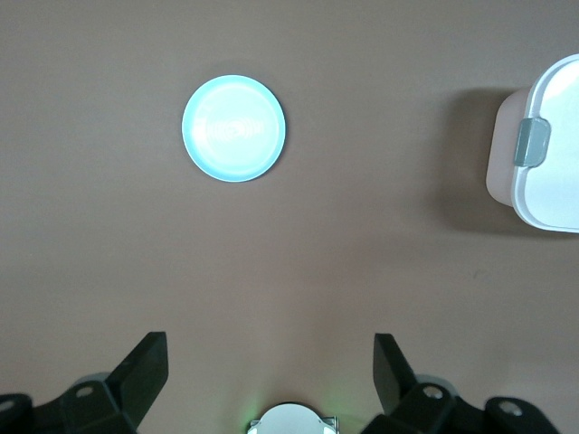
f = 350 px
1. What distance separates the box from the camera? (Unit: millimetres)
approx. 476 millimetres
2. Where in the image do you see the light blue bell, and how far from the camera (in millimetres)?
not in this picture
